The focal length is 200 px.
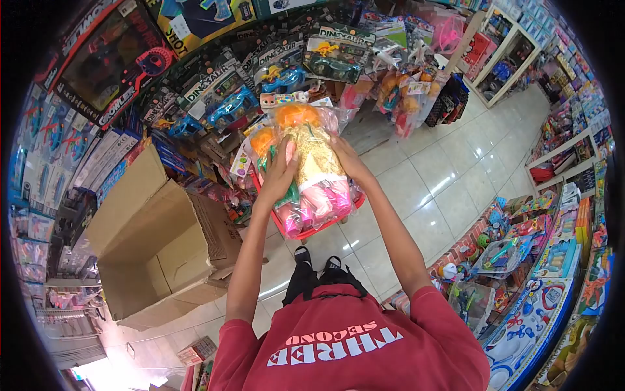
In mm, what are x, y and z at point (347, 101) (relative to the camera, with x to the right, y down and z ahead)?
(184, -566, 1035)

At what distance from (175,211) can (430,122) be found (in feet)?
5.753

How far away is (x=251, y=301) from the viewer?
1.196 feet

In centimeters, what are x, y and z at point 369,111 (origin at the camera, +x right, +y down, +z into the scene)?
(46.2, -76.0, 153.8)

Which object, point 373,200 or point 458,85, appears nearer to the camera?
point 373,200

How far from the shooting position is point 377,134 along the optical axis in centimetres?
149.8

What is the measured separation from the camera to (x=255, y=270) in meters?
0.369

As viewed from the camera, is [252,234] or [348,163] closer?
[252,234]

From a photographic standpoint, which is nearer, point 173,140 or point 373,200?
point 373,200

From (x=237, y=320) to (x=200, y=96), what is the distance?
0.540 metres

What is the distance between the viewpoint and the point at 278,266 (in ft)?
4.767

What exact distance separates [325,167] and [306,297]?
0.321 m

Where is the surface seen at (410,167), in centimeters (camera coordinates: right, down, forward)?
(77.6, -27.1, 149.0)

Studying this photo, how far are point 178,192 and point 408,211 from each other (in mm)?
1447

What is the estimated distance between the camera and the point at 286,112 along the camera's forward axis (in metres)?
0.465

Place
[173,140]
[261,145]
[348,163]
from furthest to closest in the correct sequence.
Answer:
[173,140], [261,145], [348,163]

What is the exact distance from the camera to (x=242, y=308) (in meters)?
0.345

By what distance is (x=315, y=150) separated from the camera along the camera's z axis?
42.2 centimetres

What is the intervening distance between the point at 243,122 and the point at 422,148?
4.550 ft

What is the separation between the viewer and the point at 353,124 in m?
1.553

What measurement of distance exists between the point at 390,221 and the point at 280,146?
28.8cm

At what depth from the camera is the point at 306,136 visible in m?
0.438

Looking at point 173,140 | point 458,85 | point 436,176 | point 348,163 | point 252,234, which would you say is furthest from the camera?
point 436,176
